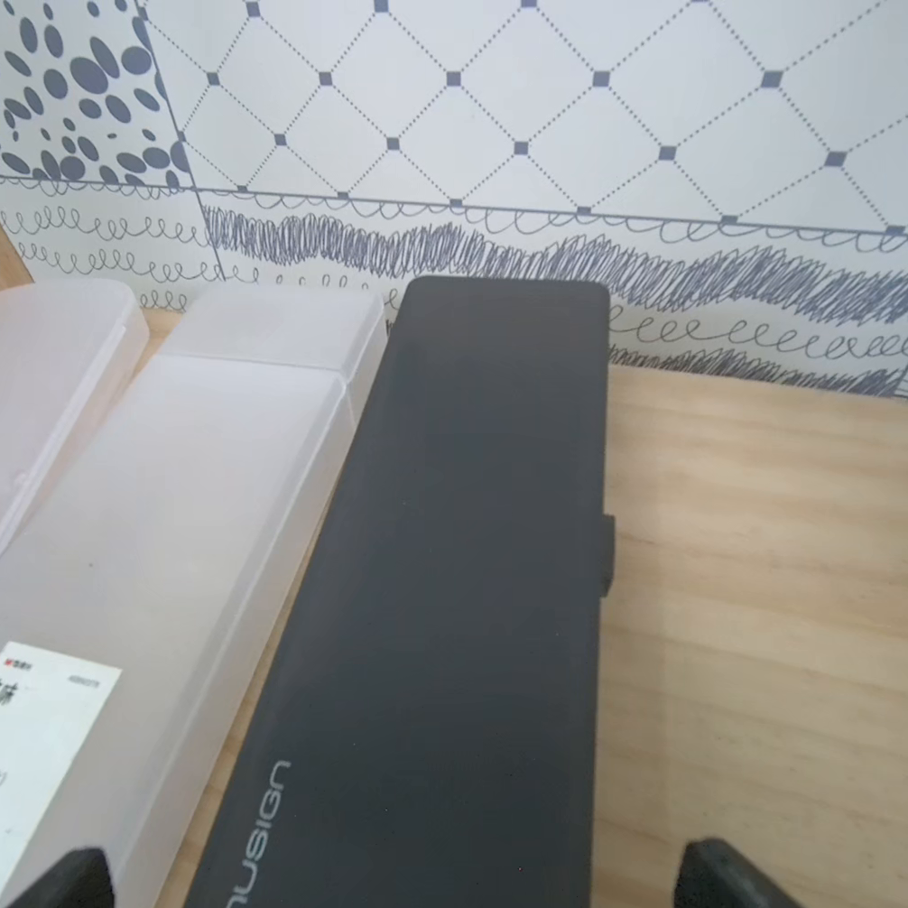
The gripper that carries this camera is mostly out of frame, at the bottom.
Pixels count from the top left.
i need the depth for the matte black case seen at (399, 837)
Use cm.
10.7 centimeters
